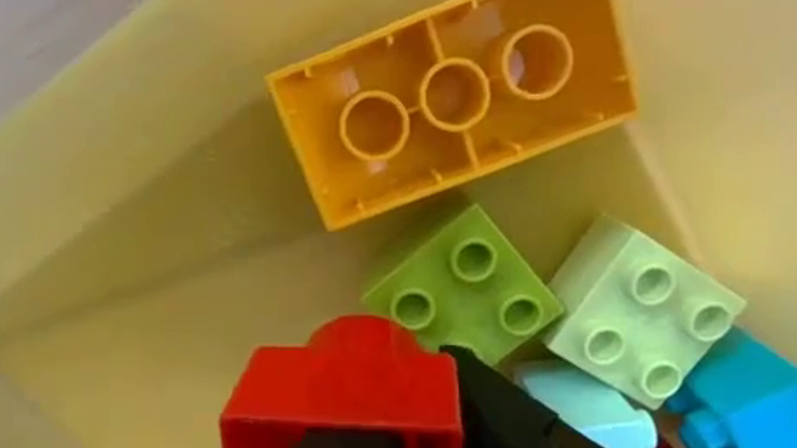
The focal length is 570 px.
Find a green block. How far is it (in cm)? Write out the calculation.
Position in the image: (463, 293)
Endpoints: (415, 248), (505, 354)
Apparent size = √((505 − 415)² + (354 − 248)²) = 139 px
Real size ≈ 3.1 cm
Depth = focal length × real size / apparent size = 570 × 3.1 / 139 = 12.7 cm
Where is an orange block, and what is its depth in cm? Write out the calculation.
Position in the image: (487, 81)
Endpoints: (298, 152), (617, 29)
Apparent size = √((617 − 298)² + (152 − 29)²) = 342 px
Real size ≈ 6.2 cm
Depth = focal length × real size / apparent size = 570 × 6.2 / 342 = 10.3 cm
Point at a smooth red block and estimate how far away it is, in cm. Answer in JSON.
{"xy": [358, 380], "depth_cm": 8.0}
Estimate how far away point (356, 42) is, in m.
0.10
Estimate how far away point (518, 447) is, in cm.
6.7
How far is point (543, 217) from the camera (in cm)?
13.7
